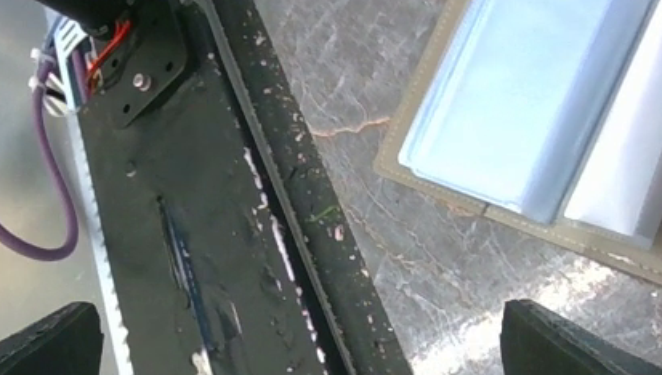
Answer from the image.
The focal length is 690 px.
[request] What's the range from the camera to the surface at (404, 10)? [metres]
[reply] 0.33
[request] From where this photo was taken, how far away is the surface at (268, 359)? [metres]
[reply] 0.32
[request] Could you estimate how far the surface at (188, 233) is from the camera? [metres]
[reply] 0.37
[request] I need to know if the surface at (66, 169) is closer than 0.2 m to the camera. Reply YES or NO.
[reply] NO
